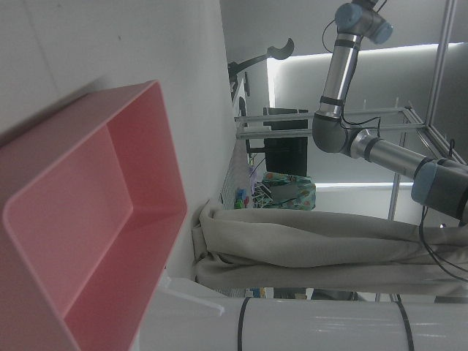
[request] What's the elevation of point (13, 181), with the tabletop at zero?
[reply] 3.4 inches.
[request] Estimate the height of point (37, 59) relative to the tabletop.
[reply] 0.0 inches.
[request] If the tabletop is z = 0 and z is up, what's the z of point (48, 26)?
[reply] 0.0 inches.
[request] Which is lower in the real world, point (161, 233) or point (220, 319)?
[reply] Point (161, 233).
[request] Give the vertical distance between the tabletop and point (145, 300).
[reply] 3.9 inches.
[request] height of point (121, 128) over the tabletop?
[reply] 1.0 inches.
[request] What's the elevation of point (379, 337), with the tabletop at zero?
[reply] 16.0 inches.
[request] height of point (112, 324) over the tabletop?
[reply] 2.7 inches.
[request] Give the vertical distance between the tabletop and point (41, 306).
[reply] 3.6 inches.
